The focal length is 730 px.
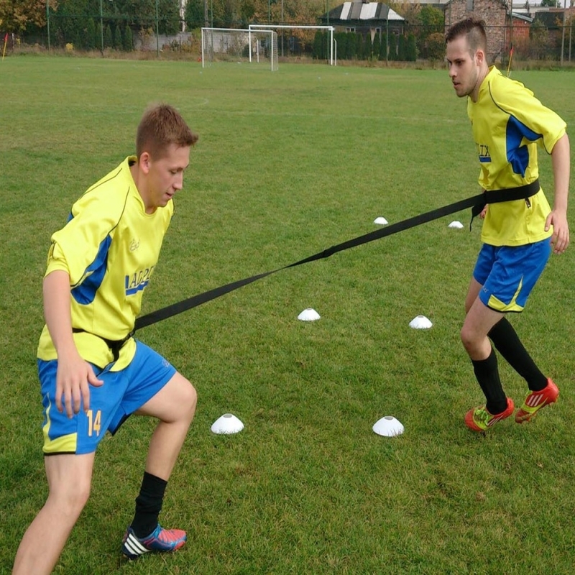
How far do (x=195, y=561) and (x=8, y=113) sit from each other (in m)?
16.5

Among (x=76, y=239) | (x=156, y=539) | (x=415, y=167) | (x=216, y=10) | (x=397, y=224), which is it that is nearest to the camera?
(x=76, y=239)

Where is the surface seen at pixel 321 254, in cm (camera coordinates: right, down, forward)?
(19, -18, 398)

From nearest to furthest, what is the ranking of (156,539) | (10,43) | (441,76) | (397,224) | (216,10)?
1. (156,539)
2. (397,224)
3. (441,76)
4. (10,43)
5. (216,10)

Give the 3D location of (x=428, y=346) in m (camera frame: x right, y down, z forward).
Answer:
(1.04, 0.44, 5.45)

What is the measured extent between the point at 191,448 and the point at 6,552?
1.14 metres

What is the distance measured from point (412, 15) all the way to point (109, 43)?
1577 inches

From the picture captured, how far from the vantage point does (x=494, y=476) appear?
3.84m

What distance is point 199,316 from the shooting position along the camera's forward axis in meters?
6.05

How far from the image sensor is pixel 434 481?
3.81 meters

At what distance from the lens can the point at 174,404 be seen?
10.6ft

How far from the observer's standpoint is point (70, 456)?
267 cm

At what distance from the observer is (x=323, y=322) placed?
19.4 feet

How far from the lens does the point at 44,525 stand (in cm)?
258

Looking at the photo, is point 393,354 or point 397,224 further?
point 393,354

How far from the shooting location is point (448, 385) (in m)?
4.87

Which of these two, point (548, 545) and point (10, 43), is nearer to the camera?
point (548, 545)

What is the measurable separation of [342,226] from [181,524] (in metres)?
5.61

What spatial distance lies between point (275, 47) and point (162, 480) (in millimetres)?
48097

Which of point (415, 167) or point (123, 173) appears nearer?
point (123, 173)

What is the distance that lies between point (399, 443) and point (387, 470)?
12.1 inches

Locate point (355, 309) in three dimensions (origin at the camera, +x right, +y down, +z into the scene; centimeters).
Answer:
(57, 18, 618)

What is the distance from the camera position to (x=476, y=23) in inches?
163
